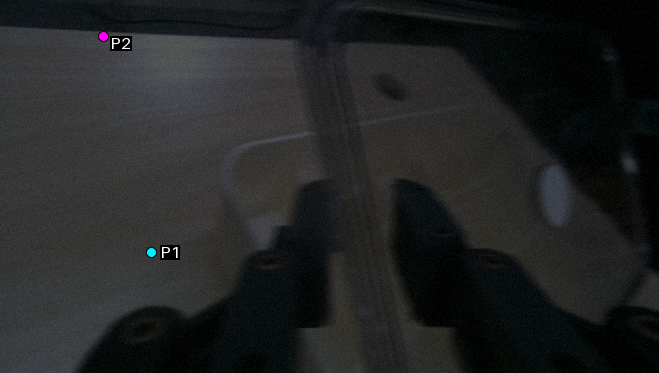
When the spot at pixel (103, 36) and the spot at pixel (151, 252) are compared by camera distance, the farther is the spot at pixel (103, 36).
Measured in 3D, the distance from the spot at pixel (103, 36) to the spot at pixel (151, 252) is 200 millimetres.
